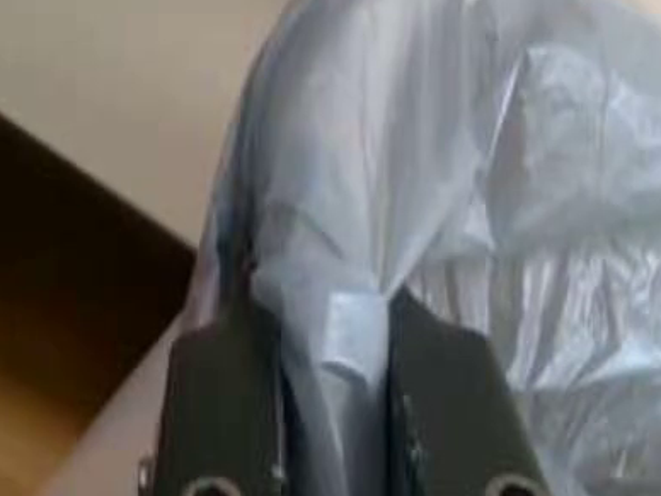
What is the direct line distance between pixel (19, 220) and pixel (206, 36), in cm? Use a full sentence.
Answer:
In the real scene, pixel (19, 220) and pixel (206, 36) are separated by 33.4 cm, point to point.
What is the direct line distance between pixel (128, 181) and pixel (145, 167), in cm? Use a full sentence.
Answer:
In the real scene, pixel (128, 181) and pixel (145, 167) are separated by 0.9 cm, point to point.
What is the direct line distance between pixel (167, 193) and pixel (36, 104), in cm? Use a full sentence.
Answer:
In the real scene, pixel (167, 193) and pixel (36, 104) are separated by 6.0 cm, point to point.
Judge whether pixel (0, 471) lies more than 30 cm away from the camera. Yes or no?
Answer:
Yes.
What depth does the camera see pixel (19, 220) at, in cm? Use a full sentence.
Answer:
From the lens, pixel (19, 220) is about 58.6 cm away.
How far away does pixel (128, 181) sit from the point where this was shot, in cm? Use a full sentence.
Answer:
The camera's distance to pixel (128, 181) comes out to 34.0 cm.
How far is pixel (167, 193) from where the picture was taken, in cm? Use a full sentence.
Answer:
Pixel (167, 193) appears at a camera distance of 34.4 cm.
